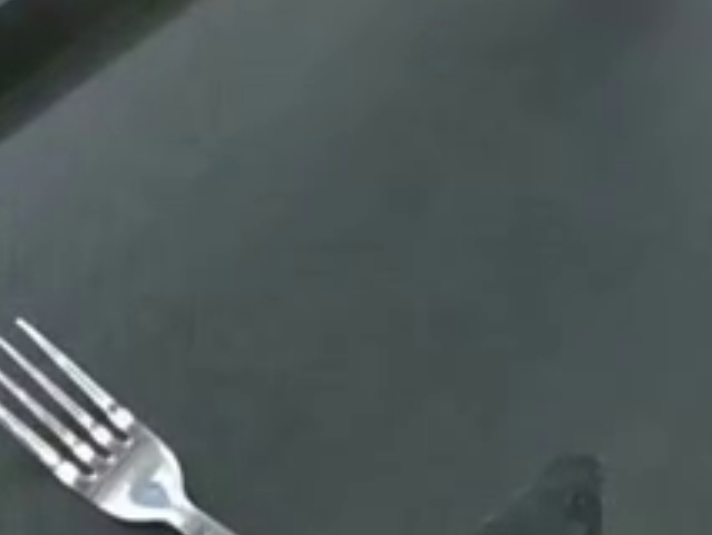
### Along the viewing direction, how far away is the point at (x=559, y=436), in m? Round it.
0.34

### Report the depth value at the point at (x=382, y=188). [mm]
377

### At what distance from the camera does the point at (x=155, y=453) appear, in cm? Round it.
33

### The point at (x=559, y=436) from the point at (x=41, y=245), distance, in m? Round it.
0.17

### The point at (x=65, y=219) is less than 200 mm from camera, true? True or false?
false

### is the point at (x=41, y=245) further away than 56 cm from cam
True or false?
false

